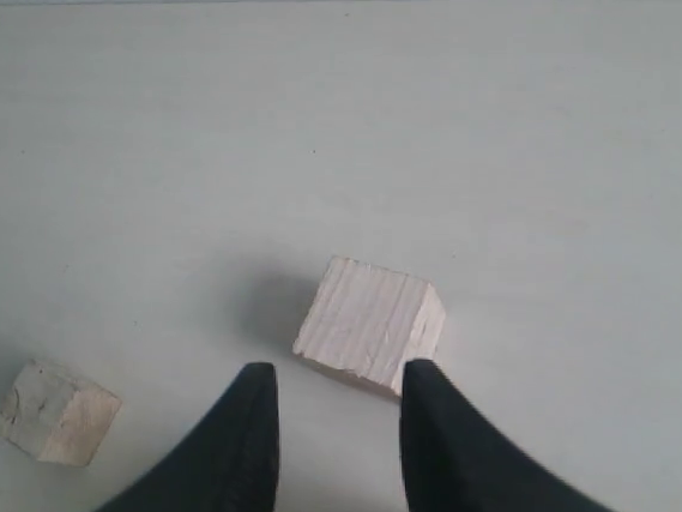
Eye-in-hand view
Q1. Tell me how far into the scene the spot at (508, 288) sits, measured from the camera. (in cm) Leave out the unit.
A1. 29.9

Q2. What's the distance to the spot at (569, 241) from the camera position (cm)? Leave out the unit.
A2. 29.9

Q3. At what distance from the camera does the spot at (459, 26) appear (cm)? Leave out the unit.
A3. 37.7

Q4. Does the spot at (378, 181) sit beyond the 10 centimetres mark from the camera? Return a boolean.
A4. True

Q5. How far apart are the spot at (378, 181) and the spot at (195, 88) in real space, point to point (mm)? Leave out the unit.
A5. 170

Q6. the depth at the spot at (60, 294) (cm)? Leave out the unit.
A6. 38.7

